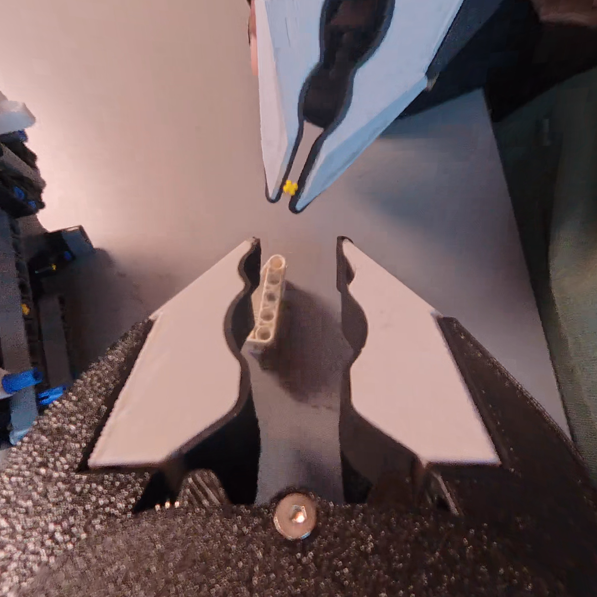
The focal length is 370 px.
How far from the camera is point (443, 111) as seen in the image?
220mm

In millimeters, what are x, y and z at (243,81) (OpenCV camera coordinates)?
(-34, -137, 226)

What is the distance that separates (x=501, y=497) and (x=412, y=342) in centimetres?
3.6

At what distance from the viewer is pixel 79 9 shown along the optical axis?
244 millimetres

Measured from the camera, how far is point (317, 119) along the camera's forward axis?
8.29 inches

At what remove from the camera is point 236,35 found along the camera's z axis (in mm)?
239

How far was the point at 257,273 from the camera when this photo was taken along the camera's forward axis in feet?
0.418

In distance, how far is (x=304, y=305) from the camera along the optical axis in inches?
7.06

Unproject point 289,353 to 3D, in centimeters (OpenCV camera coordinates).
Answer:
(-0.3, 2.5, 17.1)

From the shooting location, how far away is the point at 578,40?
0.762 ft

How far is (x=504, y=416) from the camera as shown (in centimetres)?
7.1

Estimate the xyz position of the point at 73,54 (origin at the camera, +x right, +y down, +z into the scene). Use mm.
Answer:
(-143, -156, 231)

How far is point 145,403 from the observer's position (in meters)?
0.075
